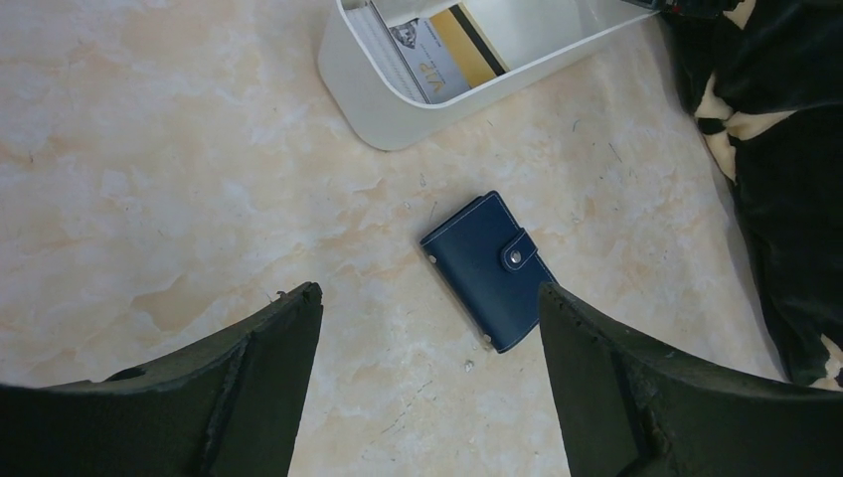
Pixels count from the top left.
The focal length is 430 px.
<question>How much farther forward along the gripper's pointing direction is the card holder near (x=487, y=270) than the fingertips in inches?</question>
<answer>4</answer>
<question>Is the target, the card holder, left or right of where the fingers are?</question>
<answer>right</answer>
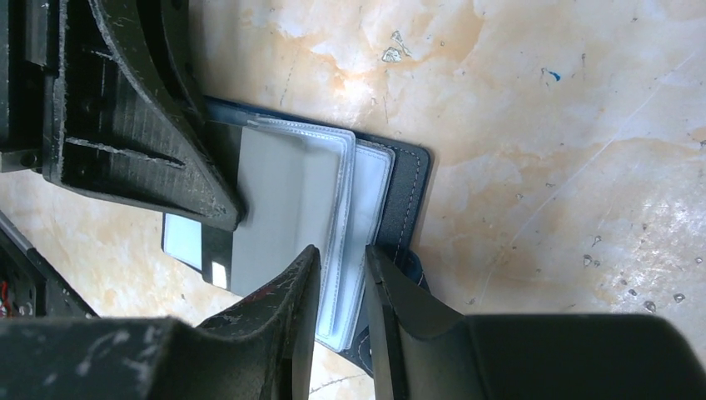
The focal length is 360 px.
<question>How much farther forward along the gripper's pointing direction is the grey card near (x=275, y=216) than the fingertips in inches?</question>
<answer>1</answer>
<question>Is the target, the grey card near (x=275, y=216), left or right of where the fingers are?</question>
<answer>left</answer>
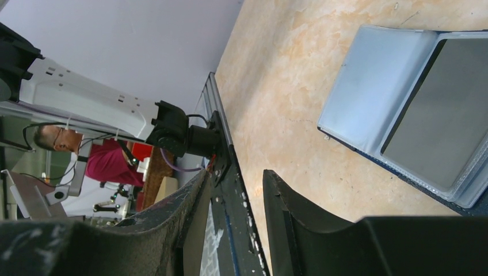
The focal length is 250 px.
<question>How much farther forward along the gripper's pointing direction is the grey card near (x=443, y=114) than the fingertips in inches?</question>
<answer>1</answer>
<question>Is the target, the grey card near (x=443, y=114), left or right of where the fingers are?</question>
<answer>right</answer>
